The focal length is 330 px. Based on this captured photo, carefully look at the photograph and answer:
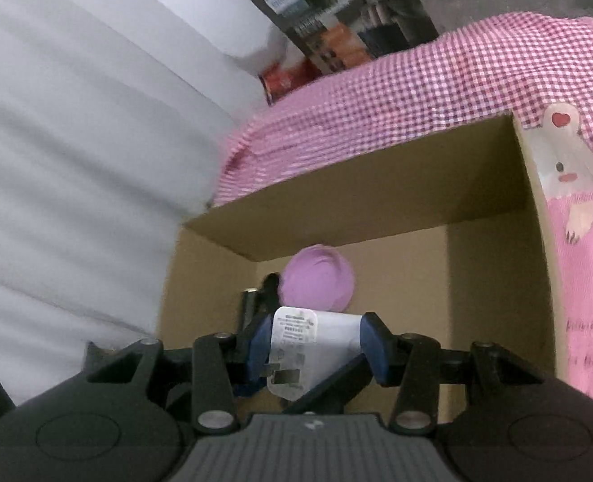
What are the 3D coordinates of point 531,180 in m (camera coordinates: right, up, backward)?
(0.128, 0.034, -0.149)

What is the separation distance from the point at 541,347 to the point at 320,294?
0.717 ft

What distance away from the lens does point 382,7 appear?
907mm

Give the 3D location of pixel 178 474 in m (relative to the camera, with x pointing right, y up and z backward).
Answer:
(-0.020, -0.038, -0.043)

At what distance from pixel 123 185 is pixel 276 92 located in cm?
76.9

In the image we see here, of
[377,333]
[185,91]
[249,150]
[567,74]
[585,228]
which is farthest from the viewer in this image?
[185,91]

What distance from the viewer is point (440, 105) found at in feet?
1.11

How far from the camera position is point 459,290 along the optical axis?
0.26m

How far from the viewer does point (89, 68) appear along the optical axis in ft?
3.43

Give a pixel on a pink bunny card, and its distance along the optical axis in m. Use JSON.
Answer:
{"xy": [579, 219], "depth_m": 0.203}

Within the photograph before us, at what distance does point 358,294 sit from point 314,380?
0.20 meters

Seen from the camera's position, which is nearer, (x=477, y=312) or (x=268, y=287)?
(x=477, y=312)

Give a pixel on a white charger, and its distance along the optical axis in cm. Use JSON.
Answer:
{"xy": [305, 341], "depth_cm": 13.8}

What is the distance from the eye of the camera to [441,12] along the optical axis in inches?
44.26

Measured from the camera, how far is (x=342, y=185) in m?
0.26

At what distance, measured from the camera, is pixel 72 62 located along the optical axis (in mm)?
989

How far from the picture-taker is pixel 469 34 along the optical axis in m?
0.35

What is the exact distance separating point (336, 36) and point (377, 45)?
0.526ft

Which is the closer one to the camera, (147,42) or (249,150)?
(249,150)
